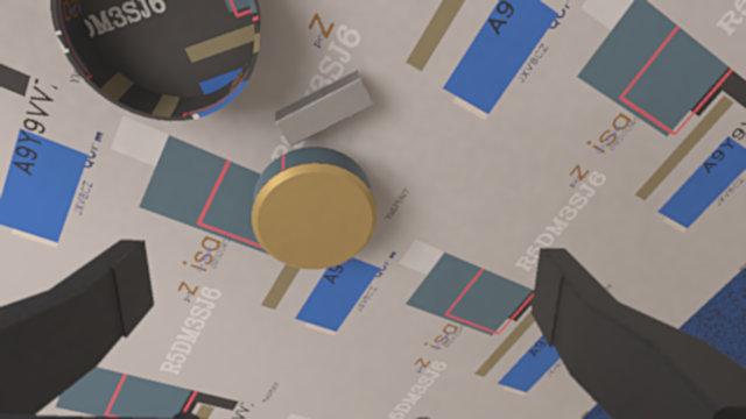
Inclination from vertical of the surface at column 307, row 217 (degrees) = 90
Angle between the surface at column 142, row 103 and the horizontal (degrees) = 89
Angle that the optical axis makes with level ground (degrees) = 58
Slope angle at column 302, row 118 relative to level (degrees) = 1
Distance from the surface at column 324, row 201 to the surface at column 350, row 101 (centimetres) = 6.7
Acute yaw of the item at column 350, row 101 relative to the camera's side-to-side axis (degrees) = 25
